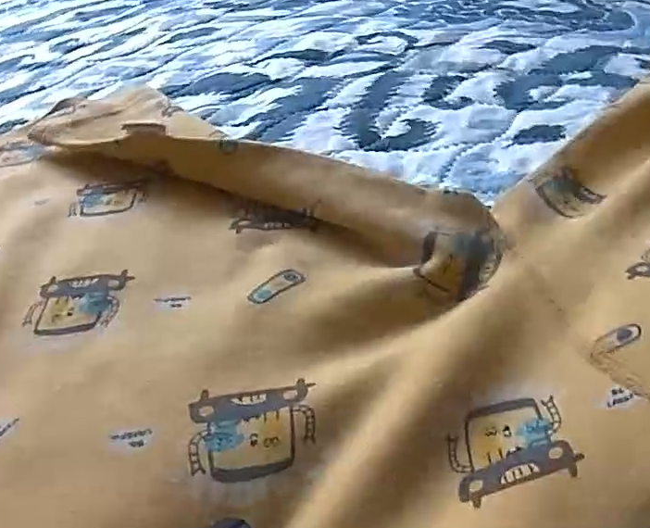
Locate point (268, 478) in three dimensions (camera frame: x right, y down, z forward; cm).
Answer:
(-1.4, 4.8, 15.3)

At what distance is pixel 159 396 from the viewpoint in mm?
174

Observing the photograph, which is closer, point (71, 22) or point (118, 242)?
point (118, 242)

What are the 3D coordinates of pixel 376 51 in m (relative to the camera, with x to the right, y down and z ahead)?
(0.027, -0.128, 0.402)

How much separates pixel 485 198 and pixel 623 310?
82 mm

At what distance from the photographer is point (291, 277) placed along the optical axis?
211 millimetres

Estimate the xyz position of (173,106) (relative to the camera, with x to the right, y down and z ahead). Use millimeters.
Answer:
(-72, -74, 312)

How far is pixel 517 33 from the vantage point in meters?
0.438

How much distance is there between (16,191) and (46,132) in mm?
37

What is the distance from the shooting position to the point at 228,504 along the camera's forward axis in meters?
0.147

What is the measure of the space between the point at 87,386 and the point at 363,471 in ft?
0.258

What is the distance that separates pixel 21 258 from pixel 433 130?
182 millimetres

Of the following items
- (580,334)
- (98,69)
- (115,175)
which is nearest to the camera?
(580,334)

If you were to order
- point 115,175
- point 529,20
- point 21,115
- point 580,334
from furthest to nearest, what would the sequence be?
point 529,20, point 21,115, point 115,175, point 580,334

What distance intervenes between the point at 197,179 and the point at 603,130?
167 millimetres

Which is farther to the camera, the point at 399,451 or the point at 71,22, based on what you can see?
the point at 71,22

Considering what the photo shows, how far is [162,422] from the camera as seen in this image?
166 millimetres

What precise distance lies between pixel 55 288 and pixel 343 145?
0.137 m

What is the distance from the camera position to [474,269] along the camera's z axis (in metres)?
0.211

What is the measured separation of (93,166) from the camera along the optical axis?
0.913 ft

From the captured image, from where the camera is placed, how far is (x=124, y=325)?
196mm

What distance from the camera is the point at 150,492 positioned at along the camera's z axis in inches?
5.89

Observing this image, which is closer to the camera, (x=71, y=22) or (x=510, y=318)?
(x=510, y=318)
